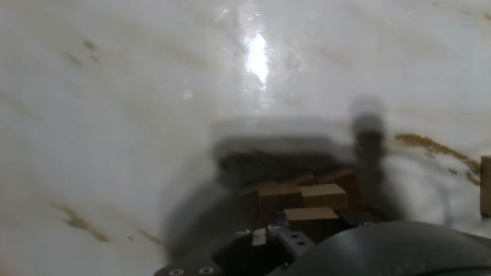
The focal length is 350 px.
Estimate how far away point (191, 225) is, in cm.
29.5
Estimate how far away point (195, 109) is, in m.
0.285
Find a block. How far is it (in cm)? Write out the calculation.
Position in the image: (324, 195)
Endpoints: (302, 197), (347, 197)
Size in pixels = 347 - 302 = 45 px
Actual size ≈ 3.0 cm
Depth = focal length · actual size / size in pixels = 350 · 3.0 / 45 = 23.3 cm
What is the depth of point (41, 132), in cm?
28.4
